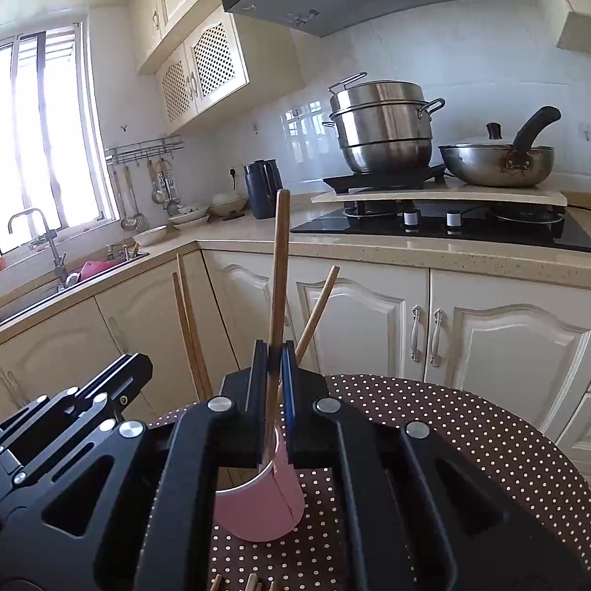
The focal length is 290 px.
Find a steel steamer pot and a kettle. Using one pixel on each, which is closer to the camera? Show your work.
Steel steamer pot: at (382, 119), depth ≈ 60.9 cm
Kettle: at (263, 175), depth ≈ 106.9 cm
Compare the depths: 60.9 < 106.9
Answer: steel steamer pot
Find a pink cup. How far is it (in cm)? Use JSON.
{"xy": [260, 510], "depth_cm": 14.9}
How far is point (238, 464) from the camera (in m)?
0.068
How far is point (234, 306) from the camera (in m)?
1.067
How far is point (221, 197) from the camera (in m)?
1.533
